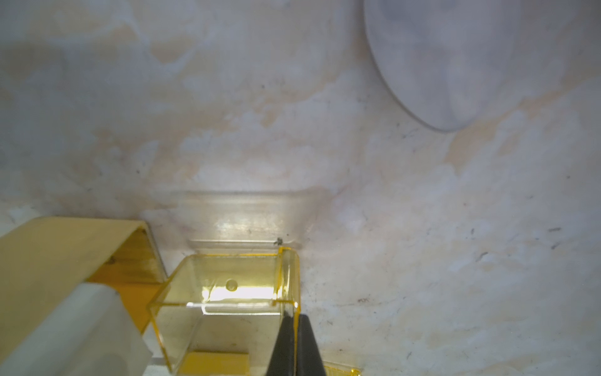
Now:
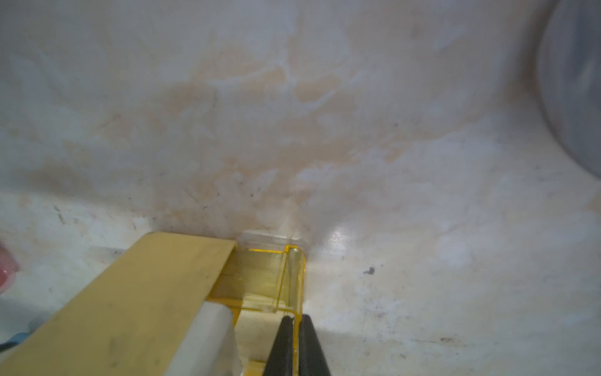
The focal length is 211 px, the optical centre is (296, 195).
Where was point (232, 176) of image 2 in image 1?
[110, 152]
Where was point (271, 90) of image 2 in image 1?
[124, 49]
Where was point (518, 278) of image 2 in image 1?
[406, 233]
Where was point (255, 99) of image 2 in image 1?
[110, 61]
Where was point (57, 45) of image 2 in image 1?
out of view
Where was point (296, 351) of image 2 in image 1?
on the gripper
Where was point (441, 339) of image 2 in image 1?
[358, 301]
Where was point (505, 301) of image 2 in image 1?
[401, 257]
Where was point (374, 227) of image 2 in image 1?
[270, 196]
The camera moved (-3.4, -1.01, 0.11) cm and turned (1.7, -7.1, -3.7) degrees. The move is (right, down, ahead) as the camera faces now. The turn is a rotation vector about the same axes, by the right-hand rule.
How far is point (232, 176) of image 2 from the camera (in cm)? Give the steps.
In image 1: (110, 152)
Lens distortion: small
Corrected for the turn = (110, 152) rotated by (-1.7, 7.1, 3.7) degrees = (156, 152)
Shift in x = 156 - 232 = -76 px
Pixels from centre = 156 - 296 = -140 px
Depth = (focal length · move right - pixels from centre · move ahead) / shift = (211 · (-3.4) - (-140) · 0.11) / (-76) = (-717.4 - (-15.4)) / (-76) = -702 / (-76) = 9.2 cm
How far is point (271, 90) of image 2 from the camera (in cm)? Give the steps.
In image 1: (124, 49)
Lens distortion: small, but non-square pixels can throw off triangulation
Depth by eye ≈ 7.2 cm
